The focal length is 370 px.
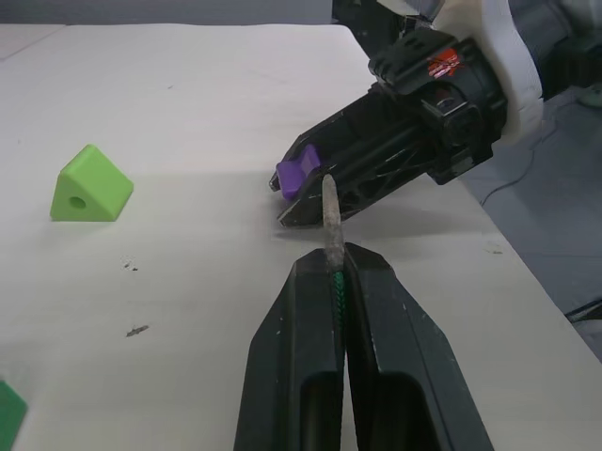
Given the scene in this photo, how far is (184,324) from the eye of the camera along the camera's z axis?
0.140 meters

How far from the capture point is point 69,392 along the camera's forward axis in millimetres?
119

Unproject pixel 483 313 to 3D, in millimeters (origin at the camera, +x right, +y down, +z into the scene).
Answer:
(72, 35, 146)

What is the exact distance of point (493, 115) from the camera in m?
0.144

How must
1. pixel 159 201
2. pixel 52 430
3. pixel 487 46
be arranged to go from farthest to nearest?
pixel 159 201
pixel 487 46
pixel 52 430

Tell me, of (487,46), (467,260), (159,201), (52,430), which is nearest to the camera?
(52,430)

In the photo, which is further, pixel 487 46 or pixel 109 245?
pixel 109 245

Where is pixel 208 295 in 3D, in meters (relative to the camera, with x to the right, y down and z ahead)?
(-0.038, 0.029, 0.151)

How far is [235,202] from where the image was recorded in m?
0.200

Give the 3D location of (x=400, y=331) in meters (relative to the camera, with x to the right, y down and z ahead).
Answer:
(0.018, 0.019, 0.066)

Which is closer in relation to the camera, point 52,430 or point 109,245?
point 52,430

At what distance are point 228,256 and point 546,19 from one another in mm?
162

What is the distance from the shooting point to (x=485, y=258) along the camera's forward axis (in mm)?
170

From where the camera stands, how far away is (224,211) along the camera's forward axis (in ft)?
0.635

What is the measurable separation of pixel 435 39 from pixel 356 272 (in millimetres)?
115

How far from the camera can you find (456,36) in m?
0.145

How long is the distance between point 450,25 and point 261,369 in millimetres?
149

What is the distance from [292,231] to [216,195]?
52 millimetres

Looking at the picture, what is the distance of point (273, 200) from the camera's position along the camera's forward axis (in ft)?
0.665

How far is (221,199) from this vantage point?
203mm

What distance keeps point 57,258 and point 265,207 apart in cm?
10.0

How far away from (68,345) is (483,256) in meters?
0.175

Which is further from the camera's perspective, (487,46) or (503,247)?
(503,247)
